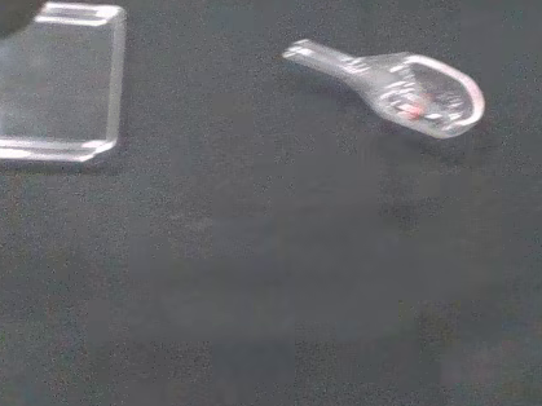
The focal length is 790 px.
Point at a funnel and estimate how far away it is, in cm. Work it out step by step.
Location: (402, 88)
Edge pixels: (291, 44), (482, 117)
Apparent size = √((482 - 291)² + (117 - 44)²) = 204 px
Real size ≈ 11.3 cm
Distance from the camera = focal length × real size / apparent size = 790 × 11.3 / 204 = 43.8 cm
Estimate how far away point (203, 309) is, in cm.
35.3
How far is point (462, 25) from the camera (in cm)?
47.9
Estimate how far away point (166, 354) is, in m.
0.339
